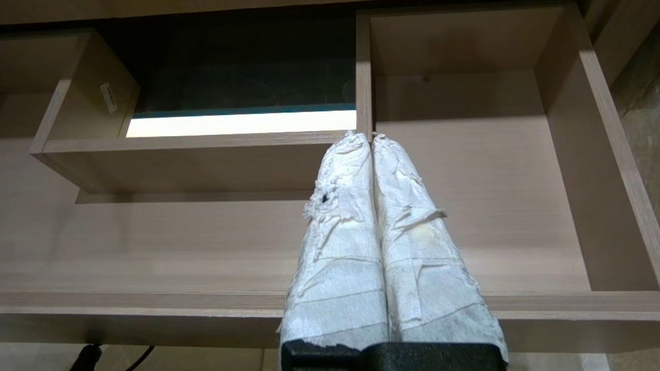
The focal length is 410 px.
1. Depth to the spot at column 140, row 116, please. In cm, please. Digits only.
66.3
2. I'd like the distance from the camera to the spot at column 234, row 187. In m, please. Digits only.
0.534
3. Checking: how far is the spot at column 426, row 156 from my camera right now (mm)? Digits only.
542
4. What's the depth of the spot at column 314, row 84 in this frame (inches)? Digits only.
25.9
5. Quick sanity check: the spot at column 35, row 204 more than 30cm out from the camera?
yes
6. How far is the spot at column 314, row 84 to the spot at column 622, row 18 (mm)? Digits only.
416
